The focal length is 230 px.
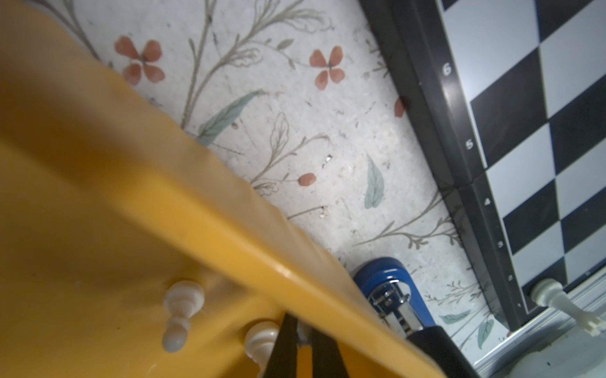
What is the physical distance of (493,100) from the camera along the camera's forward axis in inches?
3.57

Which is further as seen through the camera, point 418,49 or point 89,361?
point 89,361

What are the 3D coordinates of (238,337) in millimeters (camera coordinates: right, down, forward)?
(-33, 72, 120)

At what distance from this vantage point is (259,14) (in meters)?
0.077

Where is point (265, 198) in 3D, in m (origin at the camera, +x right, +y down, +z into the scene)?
(-0.016, 0.004, 0.100)

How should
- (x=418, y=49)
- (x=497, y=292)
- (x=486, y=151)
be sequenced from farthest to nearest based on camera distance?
(x=497, y=292), (x=486, y=151), (x=418, y=49)

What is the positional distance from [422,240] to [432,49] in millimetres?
92

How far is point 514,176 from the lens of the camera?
108 mm

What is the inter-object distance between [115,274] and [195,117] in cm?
6.7

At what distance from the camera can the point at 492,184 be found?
0.350 ft

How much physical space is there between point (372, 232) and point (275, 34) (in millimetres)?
94

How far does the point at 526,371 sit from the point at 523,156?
0.211 meters

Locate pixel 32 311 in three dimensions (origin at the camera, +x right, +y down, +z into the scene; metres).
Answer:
(-0.105, 0.044, 0.090)

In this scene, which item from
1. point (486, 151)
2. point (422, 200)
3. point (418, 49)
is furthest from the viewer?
point (422, 200)

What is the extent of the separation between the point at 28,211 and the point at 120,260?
0.031m

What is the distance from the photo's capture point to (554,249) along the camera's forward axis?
13.8 centimetres

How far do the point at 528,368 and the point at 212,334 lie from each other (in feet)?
0.879

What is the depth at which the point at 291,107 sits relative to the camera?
3.51 inches

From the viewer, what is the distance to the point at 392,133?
0.338 ft

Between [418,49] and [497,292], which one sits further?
[497,292]

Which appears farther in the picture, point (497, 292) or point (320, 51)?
point (497, 292)

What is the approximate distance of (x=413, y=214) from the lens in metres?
0.123

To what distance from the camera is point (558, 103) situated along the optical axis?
0.324 ft
